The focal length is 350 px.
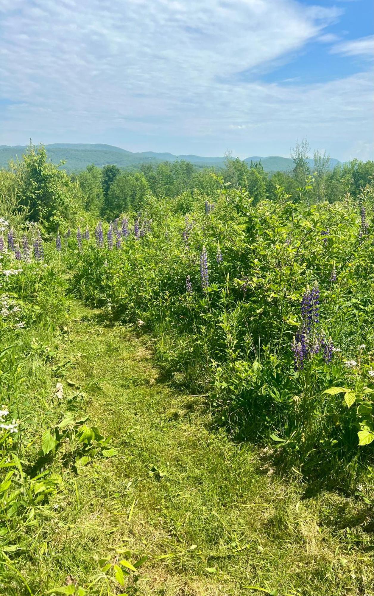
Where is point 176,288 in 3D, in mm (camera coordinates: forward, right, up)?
(5914, -177, 152)

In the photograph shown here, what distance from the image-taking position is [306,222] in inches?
171

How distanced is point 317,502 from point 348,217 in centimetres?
372

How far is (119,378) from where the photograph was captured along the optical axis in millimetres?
4453

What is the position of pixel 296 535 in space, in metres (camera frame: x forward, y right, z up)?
(2.40, 0.74, -1.61)

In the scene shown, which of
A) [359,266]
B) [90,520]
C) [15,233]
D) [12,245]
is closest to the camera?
[90,520]

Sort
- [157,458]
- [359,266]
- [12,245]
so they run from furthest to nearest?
[12,245]
[359,266]
[157,458]

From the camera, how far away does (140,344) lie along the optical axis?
5340 mm

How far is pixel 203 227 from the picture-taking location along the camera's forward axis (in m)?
6.40

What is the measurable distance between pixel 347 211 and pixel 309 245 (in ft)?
4.64

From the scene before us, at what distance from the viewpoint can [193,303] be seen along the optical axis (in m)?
5.10

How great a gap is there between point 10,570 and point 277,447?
6.76 feet

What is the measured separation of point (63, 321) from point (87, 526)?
3.96 m

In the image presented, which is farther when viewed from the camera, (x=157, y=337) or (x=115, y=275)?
(x=115, y=275)

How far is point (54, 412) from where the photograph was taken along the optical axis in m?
3.55

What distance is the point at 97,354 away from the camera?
5.05m

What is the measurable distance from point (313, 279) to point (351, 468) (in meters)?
2.37

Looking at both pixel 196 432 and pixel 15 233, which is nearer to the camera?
pixel 196 432

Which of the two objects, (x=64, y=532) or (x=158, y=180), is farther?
(x=158, y=180)

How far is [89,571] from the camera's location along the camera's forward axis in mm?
2150

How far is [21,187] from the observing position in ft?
56.7

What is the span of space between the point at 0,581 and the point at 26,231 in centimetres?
1055

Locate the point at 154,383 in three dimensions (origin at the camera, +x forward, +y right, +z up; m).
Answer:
(4.34, -0.40, -1.04)
